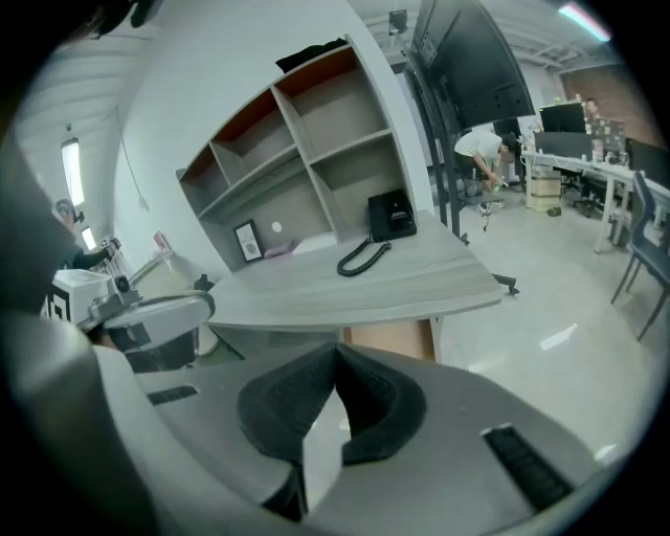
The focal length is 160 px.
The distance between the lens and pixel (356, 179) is 53.3 cm.
